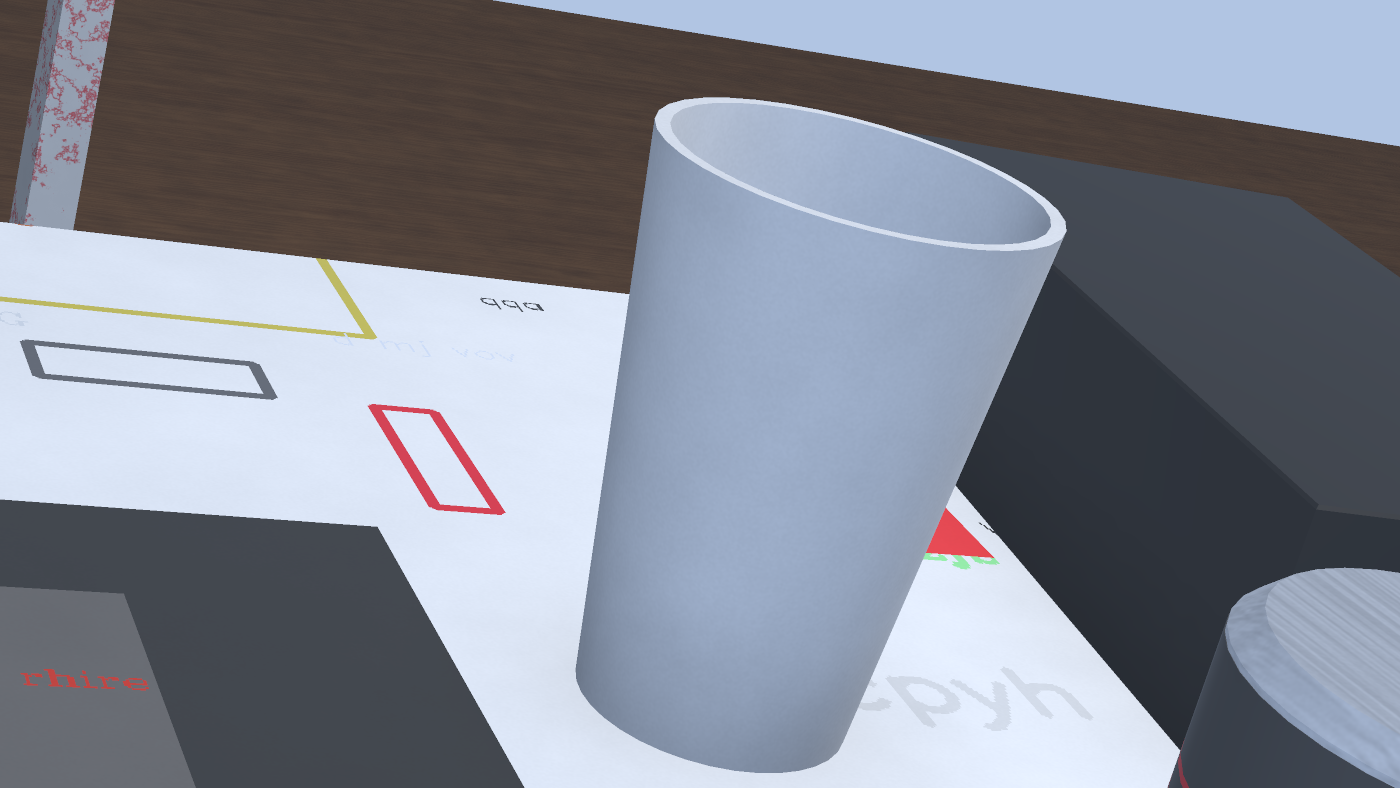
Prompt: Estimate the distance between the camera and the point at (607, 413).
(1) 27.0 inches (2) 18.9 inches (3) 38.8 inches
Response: 1

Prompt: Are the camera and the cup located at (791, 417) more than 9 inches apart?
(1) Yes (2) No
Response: 1

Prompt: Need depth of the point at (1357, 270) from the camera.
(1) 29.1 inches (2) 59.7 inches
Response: 1

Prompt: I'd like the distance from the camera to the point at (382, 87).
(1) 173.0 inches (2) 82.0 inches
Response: 1

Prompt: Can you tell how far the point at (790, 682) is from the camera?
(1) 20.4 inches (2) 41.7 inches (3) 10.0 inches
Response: 1

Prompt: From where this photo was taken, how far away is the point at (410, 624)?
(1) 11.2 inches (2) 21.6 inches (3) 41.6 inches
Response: 2

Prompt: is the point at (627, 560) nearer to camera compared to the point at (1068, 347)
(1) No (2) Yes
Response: 2

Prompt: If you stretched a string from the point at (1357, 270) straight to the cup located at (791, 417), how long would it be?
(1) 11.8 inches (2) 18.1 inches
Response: 1

